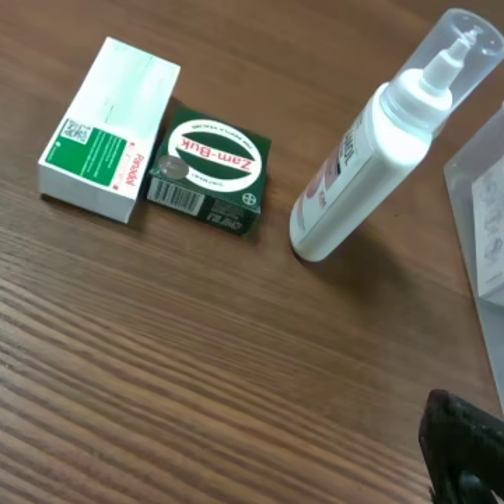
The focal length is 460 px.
Is the green Zam-Buk box at (209, 168) too wide to fit between the fingers when they open to 4 centimetres?
Answer:
yes
Is the white-and-green box at (94, 160) too wide to grasp if the fingers open to 9 centimetres?
Answer:
no
If the white spray bottle stays put, which way does the green Zam-Buk box at (209, 168) go to reach it, right or left?
Answer:
right
